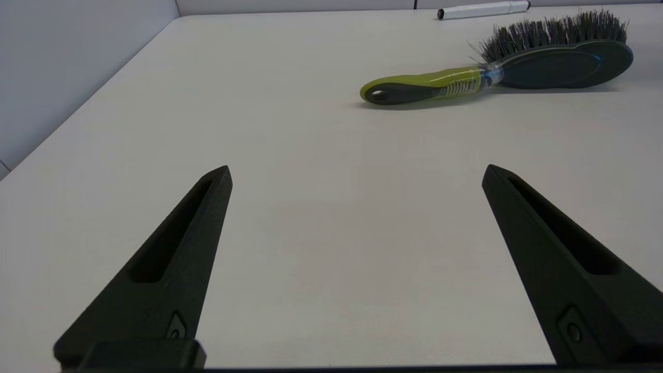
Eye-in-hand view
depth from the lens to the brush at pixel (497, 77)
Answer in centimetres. I'd estimate 35.9 centimetres.
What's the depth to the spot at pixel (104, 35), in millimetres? About 440 millimetres.
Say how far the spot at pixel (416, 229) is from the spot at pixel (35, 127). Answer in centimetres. Best guess: 39.0 centimetres.
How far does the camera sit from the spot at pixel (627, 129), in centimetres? The spot at pixel (627, 129) sits about 31.3 centimetres away.
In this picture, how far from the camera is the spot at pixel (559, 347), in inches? That's 3.3 inches.
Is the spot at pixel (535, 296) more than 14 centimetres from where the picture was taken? no
